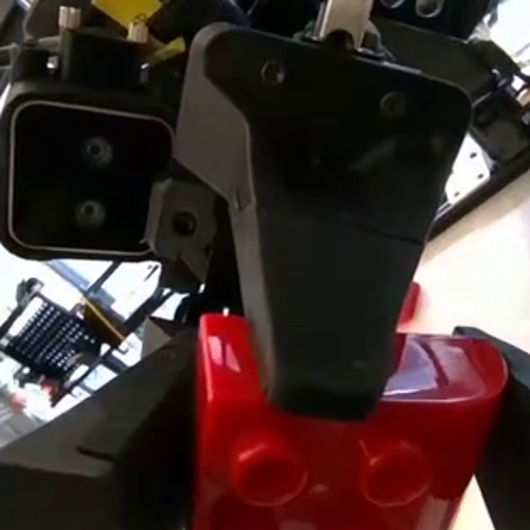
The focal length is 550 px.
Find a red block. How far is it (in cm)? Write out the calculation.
Pixel: (331, 491)
Edges: (199, 438), (478, 453)
Size in pixels = sqrt((478 - 199)^2 + (453 - 438)^2) = 279 px
Actual size ≈ 3.9 cm
Depth = focal length * actual size / size in pixels = 550 * 3.9 / 279 = 7.7 cm
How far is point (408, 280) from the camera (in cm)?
8.3
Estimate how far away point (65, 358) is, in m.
2.49
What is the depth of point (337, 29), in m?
0.12
